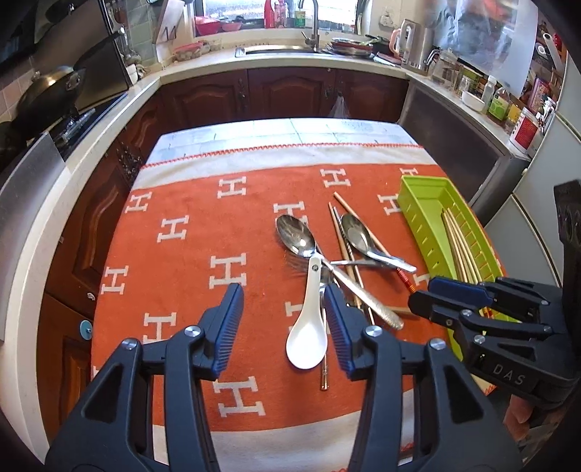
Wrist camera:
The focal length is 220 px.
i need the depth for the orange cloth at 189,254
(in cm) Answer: It's 27.6 cm away.
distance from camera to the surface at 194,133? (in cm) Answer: 47.7 cm from the camera.
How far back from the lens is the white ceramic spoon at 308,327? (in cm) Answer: Depth: 21.7 cm.
